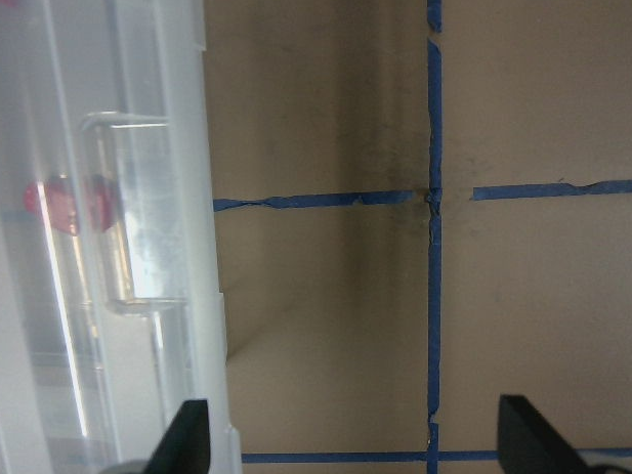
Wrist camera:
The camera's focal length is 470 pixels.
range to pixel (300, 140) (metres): 0.37
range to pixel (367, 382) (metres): 0.41
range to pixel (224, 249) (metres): 0.39
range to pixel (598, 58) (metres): 0.34
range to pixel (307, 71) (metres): 0.35
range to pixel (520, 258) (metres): 0.38
